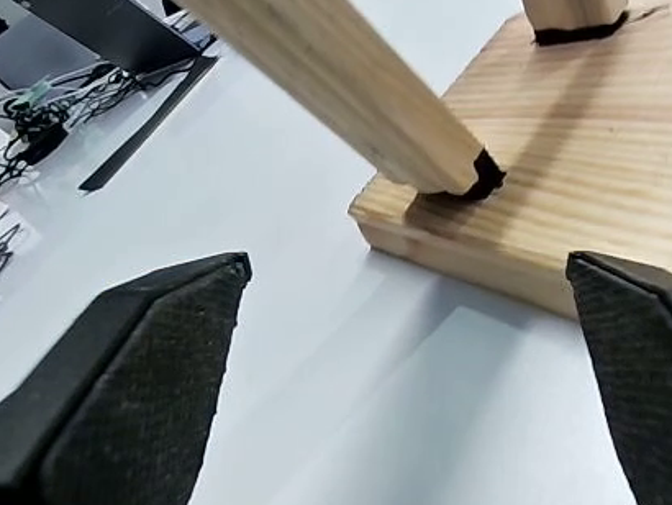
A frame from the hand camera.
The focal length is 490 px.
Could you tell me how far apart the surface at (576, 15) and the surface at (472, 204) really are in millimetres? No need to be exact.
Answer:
91
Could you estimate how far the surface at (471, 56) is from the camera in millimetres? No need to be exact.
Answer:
292
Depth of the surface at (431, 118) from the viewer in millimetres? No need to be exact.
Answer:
140
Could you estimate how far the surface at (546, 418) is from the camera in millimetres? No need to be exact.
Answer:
129
